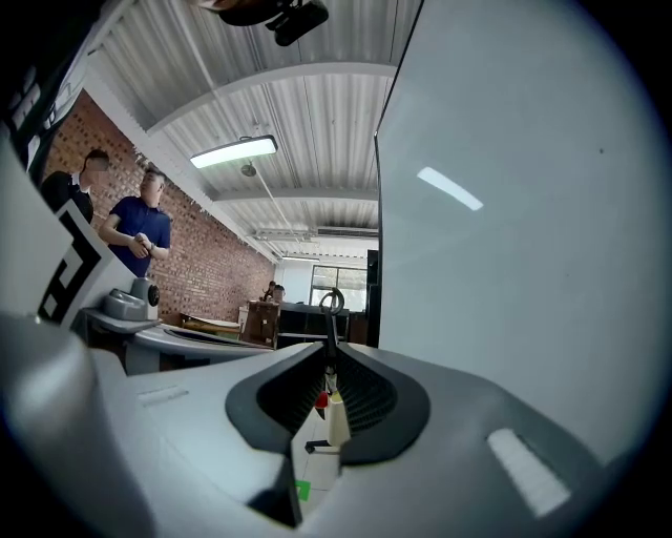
Estimate, in the real 3D scene, the distance from point 368,242 to point 196,326.
Answer:
3.32 metres
Compute the depth of point 447,169 in camera coordinates.
Answer:
0.15 metres
how far between point 445,219 and point 447,169
Answer:
0.06 metres
